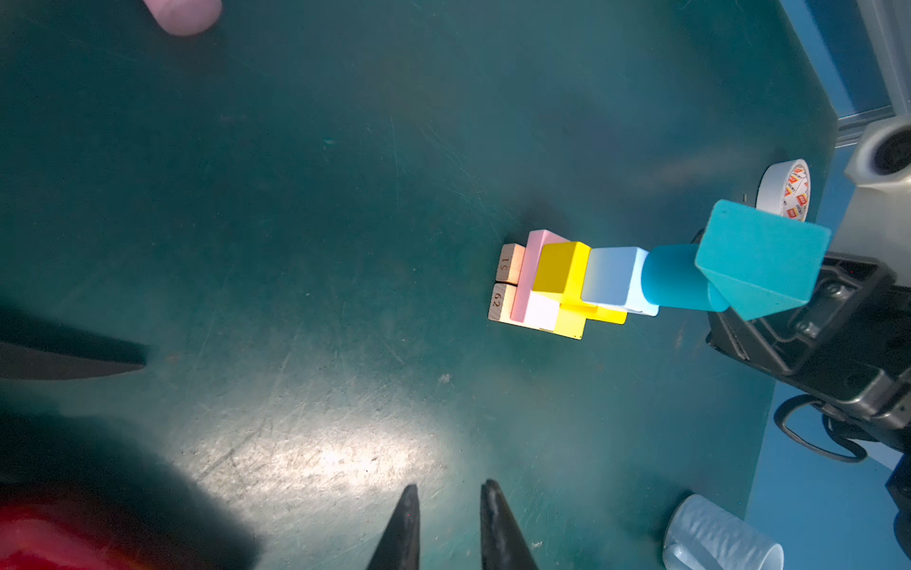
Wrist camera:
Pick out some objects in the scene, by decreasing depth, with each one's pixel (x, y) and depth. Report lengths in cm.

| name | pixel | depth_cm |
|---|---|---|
| white tape roll | [784, 189] | 39.3 |
| yellow block | [570, 323] | 22.9 |
| wooden number block | [503, 297] | 22.2 |
| wooden number block | [512, 255] | 22.0 |
| pink block | [537, 239] | 21.4 |
| yellow block | [560, 274] | 19.2 |
| light blue block | [612, 280] | 17.4 |

